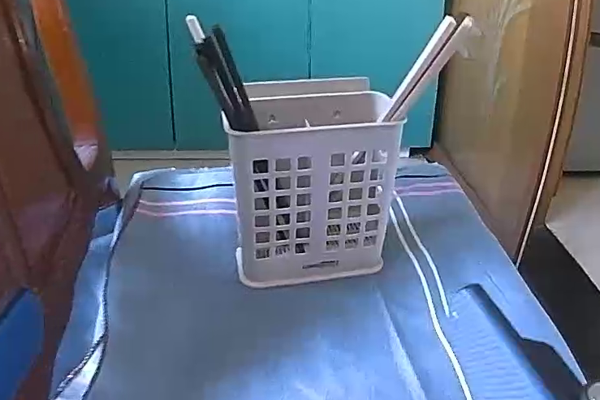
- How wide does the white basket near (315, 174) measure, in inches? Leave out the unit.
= 5.2
